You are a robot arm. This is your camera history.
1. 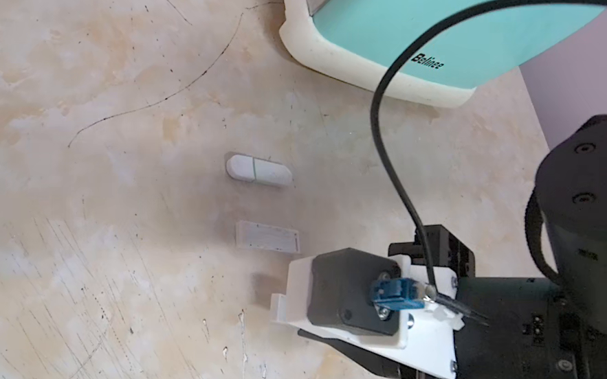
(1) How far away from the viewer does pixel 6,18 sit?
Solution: 25.3 centimeters.
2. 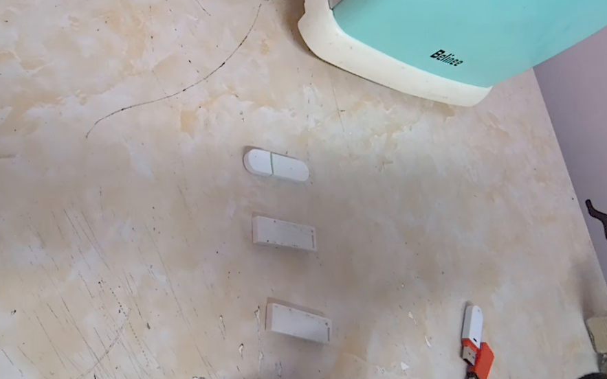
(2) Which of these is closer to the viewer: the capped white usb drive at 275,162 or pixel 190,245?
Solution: Pixel 190,245.
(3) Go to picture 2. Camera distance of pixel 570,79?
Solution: 81.5 centimeters.
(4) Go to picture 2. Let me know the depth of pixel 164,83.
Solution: 30.7 centimeters.
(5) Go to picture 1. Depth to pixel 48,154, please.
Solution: 24.7 centimeters.
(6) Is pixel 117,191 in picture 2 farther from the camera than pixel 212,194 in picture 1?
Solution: Nope.
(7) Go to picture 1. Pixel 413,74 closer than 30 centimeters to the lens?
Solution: Nope.
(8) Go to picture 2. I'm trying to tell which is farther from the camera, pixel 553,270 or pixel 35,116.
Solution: Pixel 553,270.
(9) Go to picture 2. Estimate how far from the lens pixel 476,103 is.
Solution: 58.3 centimeters.
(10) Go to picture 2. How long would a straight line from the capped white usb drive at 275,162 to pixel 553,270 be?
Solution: 43.6 centimeters.
